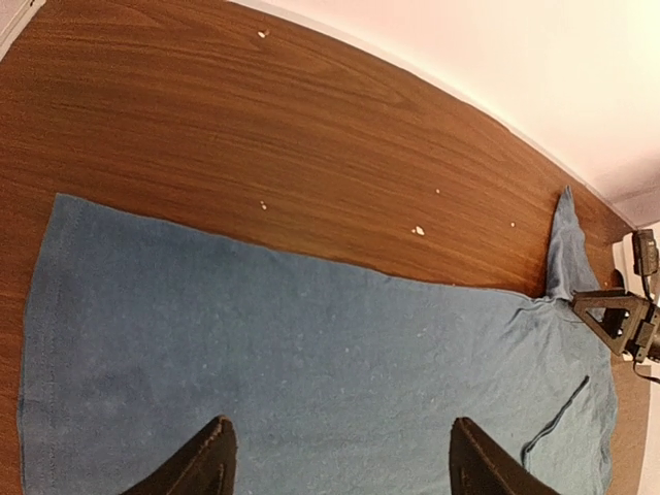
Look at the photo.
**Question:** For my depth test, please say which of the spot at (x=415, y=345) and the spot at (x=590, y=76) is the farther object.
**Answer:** The spot at (x=590, y=76).

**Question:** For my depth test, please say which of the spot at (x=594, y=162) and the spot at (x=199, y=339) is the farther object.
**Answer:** The spot at (x=594, y=162).

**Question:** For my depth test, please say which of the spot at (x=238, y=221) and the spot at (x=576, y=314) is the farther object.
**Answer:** The spot at (x=576, y=314).

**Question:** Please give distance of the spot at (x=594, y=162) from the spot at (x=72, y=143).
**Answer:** Approximately 26.3 in.

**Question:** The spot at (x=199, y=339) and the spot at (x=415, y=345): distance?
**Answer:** Approximately 6.0 in.

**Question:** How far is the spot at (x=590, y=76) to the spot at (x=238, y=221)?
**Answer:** Approximately 16.7 in.

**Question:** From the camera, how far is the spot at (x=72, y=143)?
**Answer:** Approximately 6.6 in.

